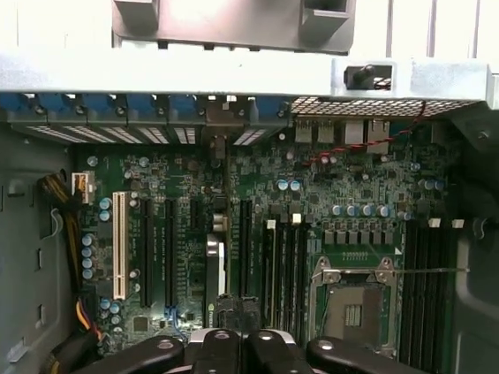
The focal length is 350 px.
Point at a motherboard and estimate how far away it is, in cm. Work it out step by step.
Location: (280, 234)
Endpoints: (83, 236), (408, 238)
Apparent size = √((408 − 83)² + (238 − 236)²) = 325 px
True size ≈ 27.4 cm
Depth = focal length × true size ÷ apparent size = 350 × 27.4 ÷ 325 = 29.5 cm
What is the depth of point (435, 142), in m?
0.272
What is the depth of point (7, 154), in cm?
18.9
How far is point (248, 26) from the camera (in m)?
0.298
